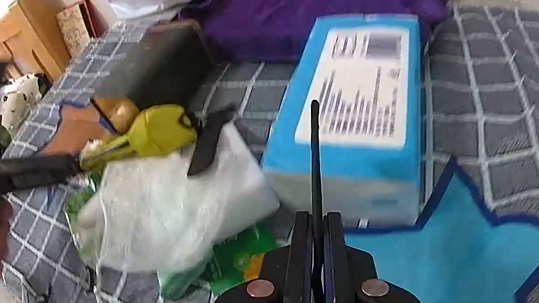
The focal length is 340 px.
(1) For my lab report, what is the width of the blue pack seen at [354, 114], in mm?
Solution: I'd estimate 92 mm.
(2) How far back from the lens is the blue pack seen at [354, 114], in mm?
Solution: The camera is 199 mm from the blue pack seen at [354, 114].
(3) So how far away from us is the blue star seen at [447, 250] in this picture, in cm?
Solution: 18.6 cm, roughly.
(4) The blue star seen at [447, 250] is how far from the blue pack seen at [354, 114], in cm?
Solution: Best guess: 10.1 cm.
